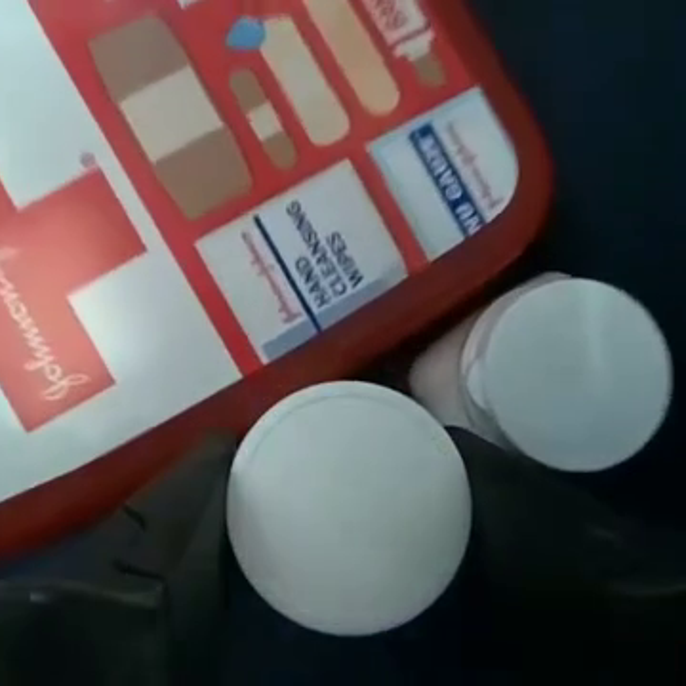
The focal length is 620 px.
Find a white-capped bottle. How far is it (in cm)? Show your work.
Position in the image: (349, 504)
Edge pixels: (349, 382), (349, 635)
Size in the image = 635 - 382 = 253 px
True size: about 3.8 cm
Distance from the camera = focal length * true size / size in the image = 620 * 3.8 / 253 = 9.3 cm
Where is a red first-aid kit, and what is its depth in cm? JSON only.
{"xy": [52, 286], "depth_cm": 11.4}
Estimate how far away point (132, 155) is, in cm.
11.7
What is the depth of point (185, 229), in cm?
11.7
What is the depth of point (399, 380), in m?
0.134
